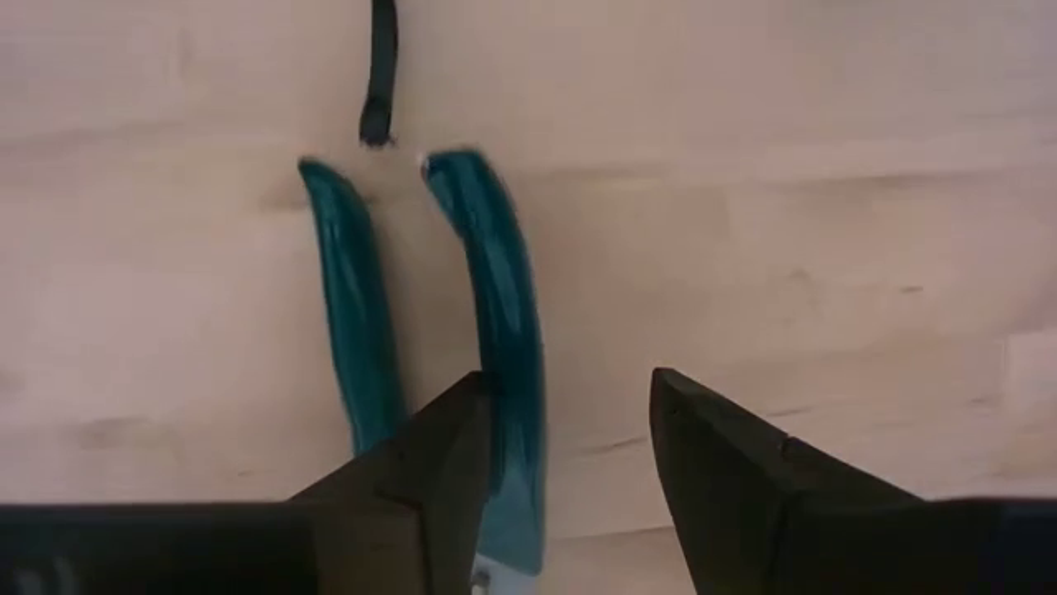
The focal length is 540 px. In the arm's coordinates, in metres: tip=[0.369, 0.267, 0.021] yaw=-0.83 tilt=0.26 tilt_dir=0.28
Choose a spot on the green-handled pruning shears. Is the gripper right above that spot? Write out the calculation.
Green-handled pruning shears: pixel (494, 314)
Going straight down, the gripper lands at: (553, 359)
Offset right in the picture ≈ -0.016 m
Offset up in the picture ≈ 0.015 m
Picture right, in the arm's axes = (cos(yaw), sin(yaw)) = (cos(-0.83), sin(-0.83)) = (0.675, -0.738)
Picture up, in the arm's axes = (-sin(yaw), cos(yaw)) = (0.738, 0.675)
Move = offset right × picture right + offset up × picture up = -0.016 × (0.675, -0.738) + 0.015 × (0.738, 0.675) = (0.000, 0.022) m
Goal = tip + move = (0.369, 0.267) + (0.000, 0.022) = (0.369, 0.289) m
Distance to move = √(0.000² + 0.022²) = 0.022 m
Lined up (within 0.02 m)? 0.022 ≥ 0.02, so no
